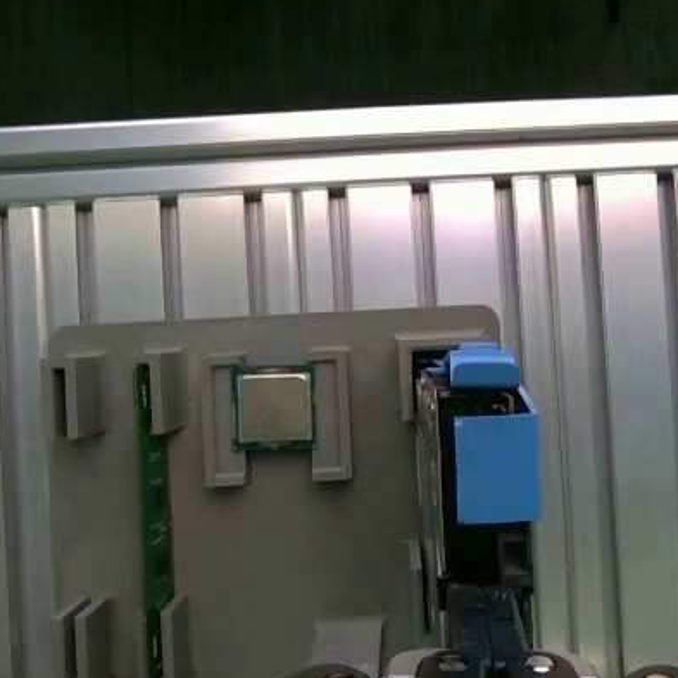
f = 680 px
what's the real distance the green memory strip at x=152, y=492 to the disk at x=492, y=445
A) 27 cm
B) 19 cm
B
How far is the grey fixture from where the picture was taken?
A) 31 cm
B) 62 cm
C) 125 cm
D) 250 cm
A
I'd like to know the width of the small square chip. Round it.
3 cm
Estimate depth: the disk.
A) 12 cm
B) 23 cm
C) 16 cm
C
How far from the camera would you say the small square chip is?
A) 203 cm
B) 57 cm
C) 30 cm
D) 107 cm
C
